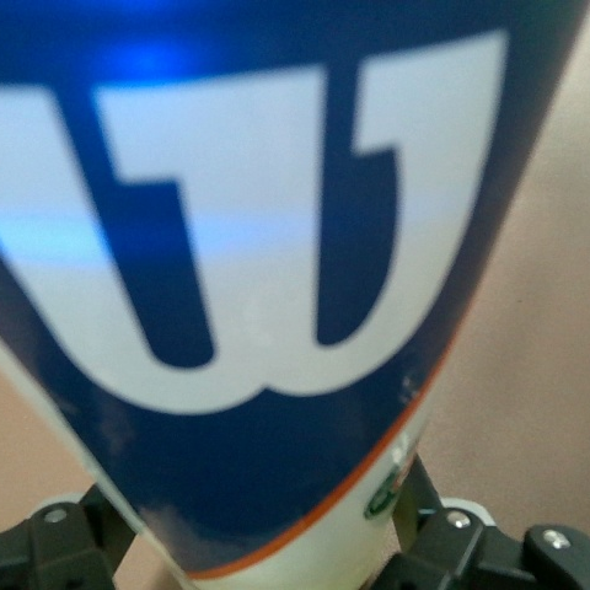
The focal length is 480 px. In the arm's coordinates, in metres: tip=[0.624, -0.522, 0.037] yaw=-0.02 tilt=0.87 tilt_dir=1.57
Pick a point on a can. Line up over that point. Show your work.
Can: at (239, 282)
Going straight down, the gripper lands at: (279, 516)
Gap right in the image ≈ 0.007 m (measured parallel to the ground, though from here the point appears left of the landing spot)
Gap up in the image ≈ -0.026 m (measured parallel to the ground, though from here the point appears above the landing spot)
Image right, in the arm's axes = (cos(yaw), sin(yaw)) = (cos(-0.02), sin(-0.02)) = (1.000, -0.020)
Image up, in the arm's axes = (-sin(yaw), cos(yaw)) = (0.020, 1.000)
Move = gap right × image right + gap up × image up = 0.007 × (1.000, -0.020) + (-0.026) × (0.020, 1.000) = (0.006, -0.026) m
New position = tip + move = (0.624, -0.522) + (0.006, -0.026) = (0.630, -0.548) m
Length of the move = √(0.006² + (-0.026)²) = 0.027 m
Lined up before the move (within 0.02 m)? 0.027 ≥ 0.02, so no
